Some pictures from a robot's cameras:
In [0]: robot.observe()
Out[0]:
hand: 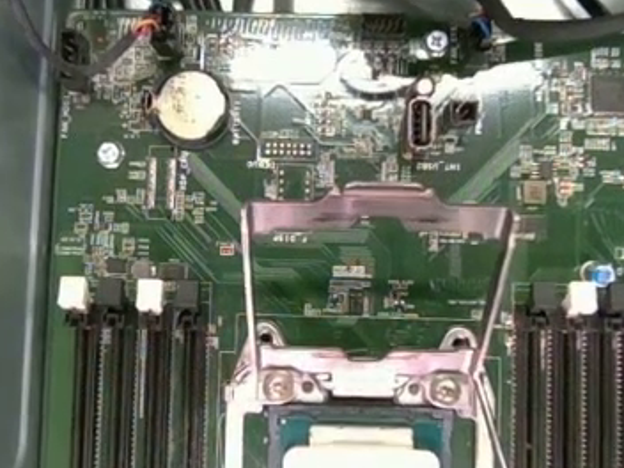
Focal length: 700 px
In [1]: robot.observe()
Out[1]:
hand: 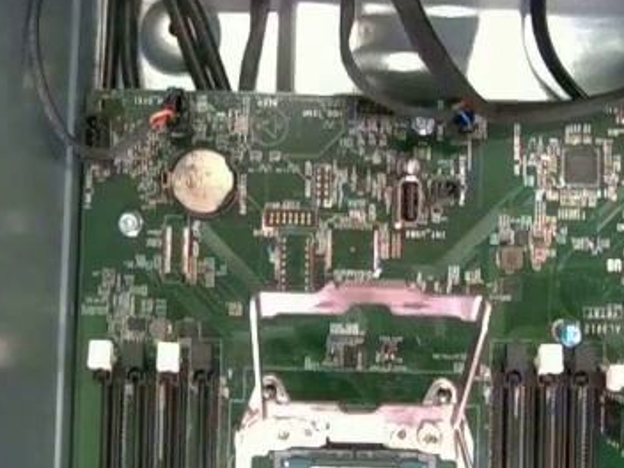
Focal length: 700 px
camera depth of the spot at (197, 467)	22.4 cm
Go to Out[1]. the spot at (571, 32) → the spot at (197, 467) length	19.3 cm
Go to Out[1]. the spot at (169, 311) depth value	22.8 cm
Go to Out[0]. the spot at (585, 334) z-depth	19.5 cm
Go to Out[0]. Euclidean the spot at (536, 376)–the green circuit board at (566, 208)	4.9 cm
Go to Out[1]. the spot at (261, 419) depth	22.3 cm
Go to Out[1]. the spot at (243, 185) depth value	22.9 cm
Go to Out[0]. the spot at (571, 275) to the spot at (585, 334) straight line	1.7 cm
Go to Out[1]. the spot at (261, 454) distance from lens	22.4 cm
